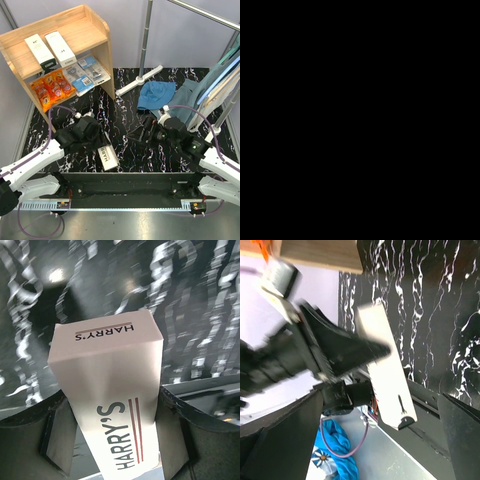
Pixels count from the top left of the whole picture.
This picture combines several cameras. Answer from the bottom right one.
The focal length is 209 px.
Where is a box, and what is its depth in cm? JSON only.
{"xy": [386, 373], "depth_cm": 27.3}
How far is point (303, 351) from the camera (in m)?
0.251
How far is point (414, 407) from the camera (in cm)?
42.9
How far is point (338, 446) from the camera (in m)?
0.722
